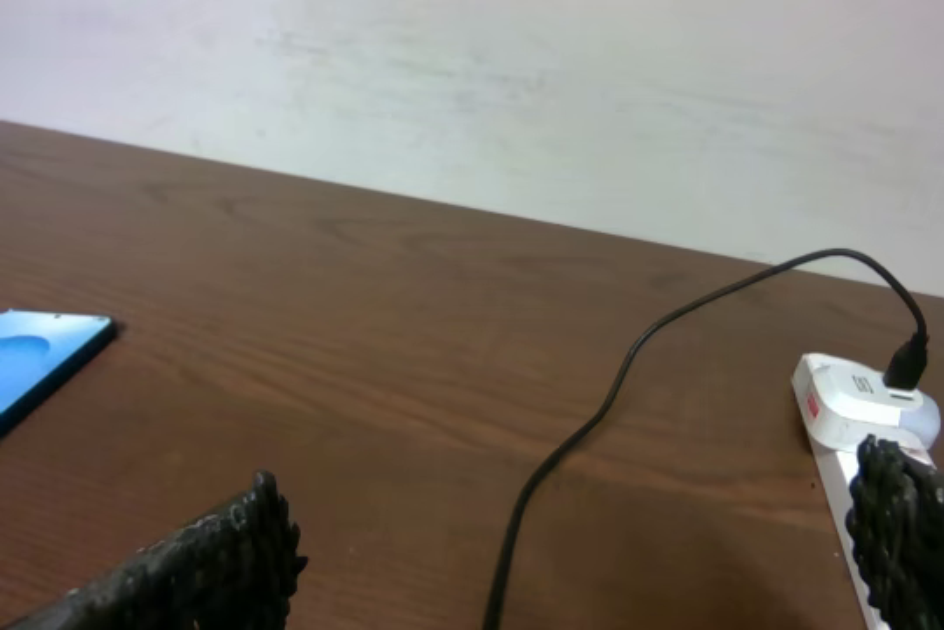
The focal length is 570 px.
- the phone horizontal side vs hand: left
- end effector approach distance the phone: 24 cm
